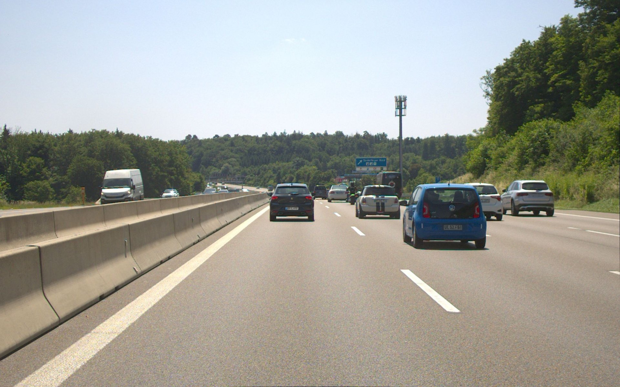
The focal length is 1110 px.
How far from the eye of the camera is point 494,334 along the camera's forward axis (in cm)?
1099

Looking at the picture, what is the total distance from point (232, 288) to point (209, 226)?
536 inches

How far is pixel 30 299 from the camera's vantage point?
10.5 metres

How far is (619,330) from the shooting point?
11364 mm

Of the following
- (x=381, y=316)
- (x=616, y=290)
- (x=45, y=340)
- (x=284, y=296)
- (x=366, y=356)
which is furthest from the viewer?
(x=616, y=290)

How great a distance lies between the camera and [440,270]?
18.8 meters

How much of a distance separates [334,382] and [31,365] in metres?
2.61

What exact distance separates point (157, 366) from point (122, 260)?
686 cm

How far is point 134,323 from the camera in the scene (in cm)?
1176

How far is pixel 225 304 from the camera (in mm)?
13570

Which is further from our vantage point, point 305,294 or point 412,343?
point 305,294

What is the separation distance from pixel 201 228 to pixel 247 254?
178 inches

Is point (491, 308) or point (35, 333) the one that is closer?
point (35, 333)

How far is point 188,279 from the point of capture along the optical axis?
16941 millimetres

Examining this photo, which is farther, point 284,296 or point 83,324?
point 284,296

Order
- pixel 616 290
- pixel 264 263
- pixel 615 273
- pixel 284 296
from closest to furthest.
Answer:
pixel 284 296
pixel 616 290
pixel 615 273
pixel 264 263

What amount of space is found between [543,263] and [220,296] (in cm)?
800

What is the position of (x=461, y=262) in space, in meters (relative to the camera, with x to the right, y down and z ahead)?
(2.85, 1.34, 20.51)

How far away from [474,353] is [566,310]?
350cm

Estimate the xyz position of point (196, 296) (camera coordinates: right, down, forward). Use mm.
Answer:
(-1466, 1392, 14506)

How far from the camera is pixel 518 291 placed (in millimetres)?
15336

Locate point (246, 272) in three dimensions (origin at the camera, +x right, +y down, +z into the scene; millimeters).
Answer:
(-1014, 1361, 18386)

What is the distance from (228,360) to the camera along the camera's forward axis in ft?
30.8
